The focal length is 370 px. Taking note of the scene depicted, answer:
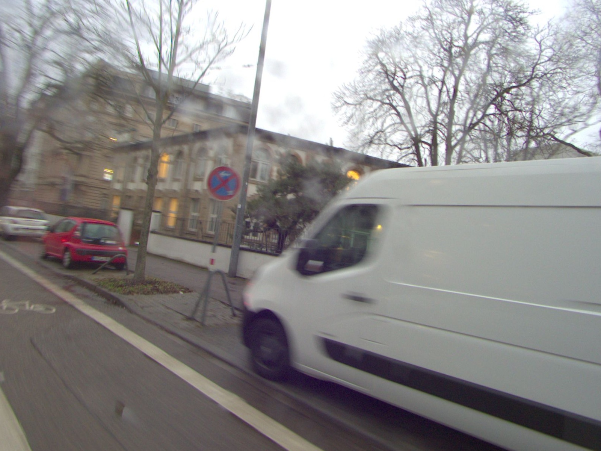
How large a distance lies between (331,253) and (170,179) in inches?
1085

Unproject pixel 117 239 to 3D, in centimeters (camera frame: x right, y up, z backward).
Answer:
(-559, -43, -1134)

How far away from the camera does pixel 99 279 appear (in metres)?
8.81

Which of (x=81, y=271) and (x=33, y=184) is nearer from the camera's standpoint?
(x=81, y=271)

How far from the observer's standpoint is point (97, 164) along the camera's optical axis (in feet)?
147

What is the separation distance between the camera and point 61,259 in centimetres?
1098

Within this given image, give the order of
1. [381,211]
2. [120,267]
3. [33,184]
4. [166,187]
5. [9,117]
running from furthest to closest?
[33,184] → [166,187] → [9,117] → [120,267] → [381,211]

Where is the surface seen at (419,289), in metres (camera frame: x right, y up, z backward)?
(1.02, -0.53, -3.18)

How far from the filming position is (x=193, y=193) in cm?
2638

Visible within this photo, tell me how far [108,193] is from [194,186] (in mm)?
15455

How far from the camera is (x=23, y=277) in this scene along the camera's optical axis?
8.28 meters

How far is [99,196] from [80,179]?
8.82 feet

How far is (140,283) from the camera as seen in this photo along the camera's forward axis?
8289 millimetres

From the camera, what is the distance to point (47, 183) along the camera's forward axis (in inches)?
2069

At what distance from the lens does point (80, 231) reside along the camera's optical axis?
1059 centimetres

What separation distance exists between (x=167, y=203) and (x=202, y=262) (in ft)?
54.4

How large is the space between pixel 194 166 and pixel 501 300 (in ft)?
85.8

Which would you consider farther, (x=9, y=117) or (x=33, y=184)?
(x=33, y=184)

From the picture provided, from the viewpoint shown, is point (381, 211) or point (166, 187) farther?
point (166, 187)

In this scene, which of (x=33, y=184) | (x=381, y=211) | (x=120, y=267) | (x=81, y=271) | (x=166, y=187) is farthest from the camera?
(x=33, y=184)

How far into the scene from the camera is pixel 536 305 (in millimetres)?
2600

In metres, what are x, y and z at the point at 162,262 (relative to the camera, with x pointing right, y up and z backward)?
(-5.35, -1.39, -14.34)

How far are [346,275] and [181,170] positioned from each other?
1035 inches
